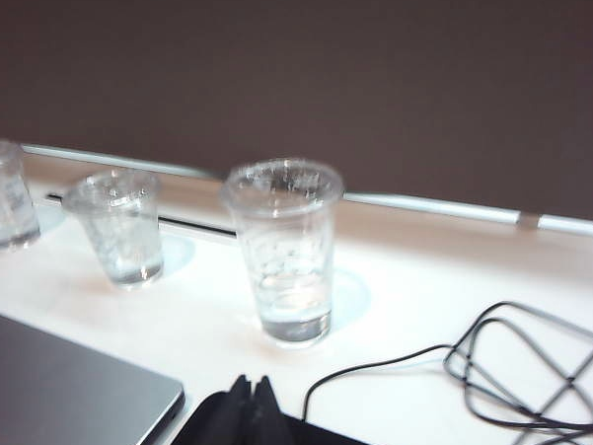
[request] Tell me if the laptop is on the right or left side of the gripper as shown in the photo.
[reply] left
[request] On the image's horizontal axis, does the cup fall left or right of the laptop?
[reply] right
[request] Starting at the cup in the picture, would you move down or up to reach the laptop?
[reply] down
